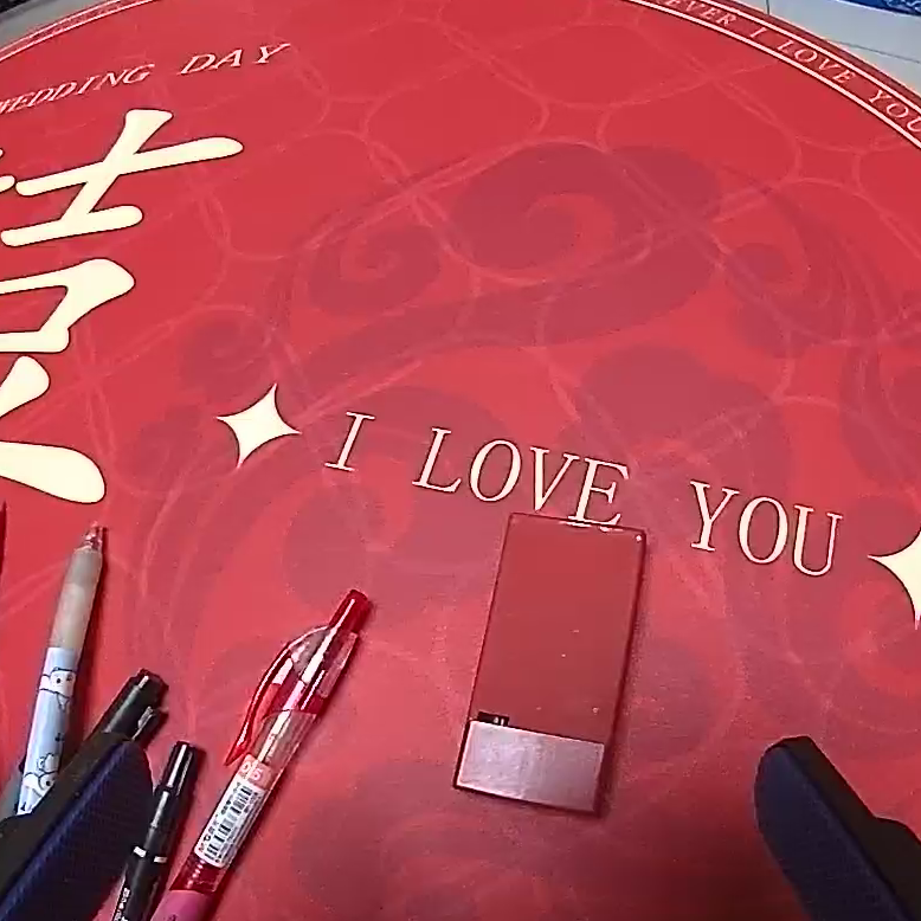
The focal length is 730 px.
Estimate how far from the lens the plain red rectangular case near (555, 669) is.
approximately 16.5 cm
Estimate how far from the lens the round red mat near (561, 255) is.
approximately 22.0 cm
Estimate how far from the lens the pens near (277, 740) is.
approximately 17.4 cm
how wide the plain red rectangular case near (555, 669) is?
approximately 3.5 cm
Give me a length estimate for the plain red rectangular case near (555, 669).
approximately 6.8 cm
